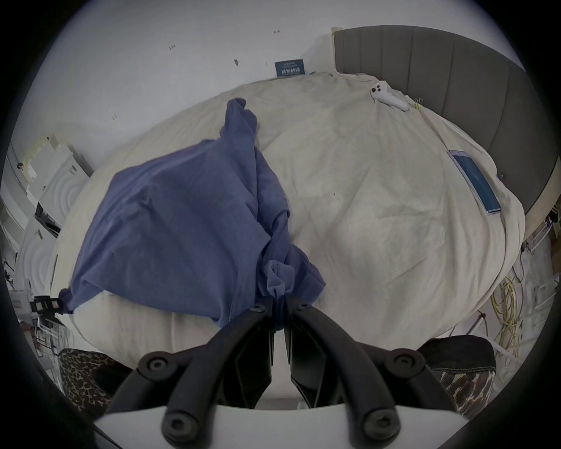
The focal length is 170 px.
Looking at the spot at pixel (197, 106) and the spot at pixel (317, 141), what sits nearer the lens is the spot at pixel (317, 141).
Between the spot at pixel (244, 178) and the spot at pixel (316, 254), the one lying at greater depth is the spot at pixel (244, 178).
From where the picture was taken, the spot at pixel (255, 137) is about 11.1 inches away.
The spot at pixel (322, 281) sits 5.4 inches from the camera.
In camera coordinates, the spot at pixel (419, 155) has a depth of 7.9 inches.
